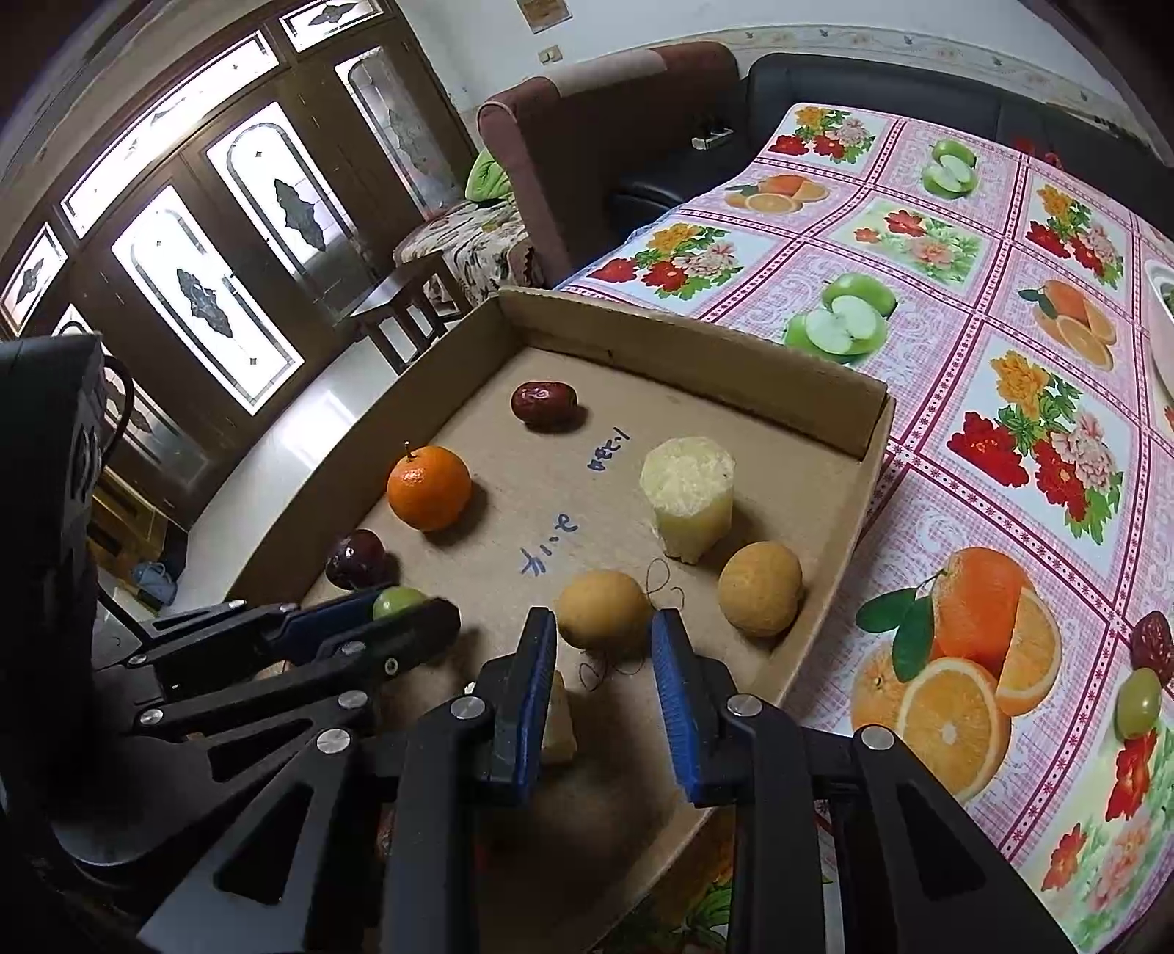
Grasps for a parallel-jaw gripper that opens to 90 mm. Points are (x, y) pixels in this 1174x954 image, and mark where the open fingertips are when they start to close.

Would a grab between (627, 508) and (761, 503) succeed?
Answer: Yes

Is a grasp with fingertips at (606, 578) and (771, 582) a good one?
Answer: No

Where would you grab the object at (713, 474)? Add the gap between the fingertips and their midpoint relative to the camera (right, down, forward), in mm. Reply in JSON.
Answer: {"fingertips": [[620, 526], [768, 503]], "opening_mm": 52, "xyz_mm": [32, 3, 152]}

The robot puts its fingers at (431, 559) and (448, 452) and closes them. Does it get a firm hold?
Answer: Yes

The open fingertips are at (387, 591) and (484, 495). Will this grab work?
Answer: No

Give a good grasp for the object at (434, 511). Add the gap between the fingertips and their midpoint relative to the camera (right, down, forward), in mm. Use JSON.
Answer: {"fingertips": [[395, 549], [487, 456]], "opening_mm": 57, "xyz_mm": [-68, -1, 187]}

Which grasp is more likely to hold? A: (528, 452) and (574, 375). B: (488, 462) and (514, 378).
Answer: A

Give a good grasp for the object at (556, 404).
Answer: [[526, 380], [566, 451]]

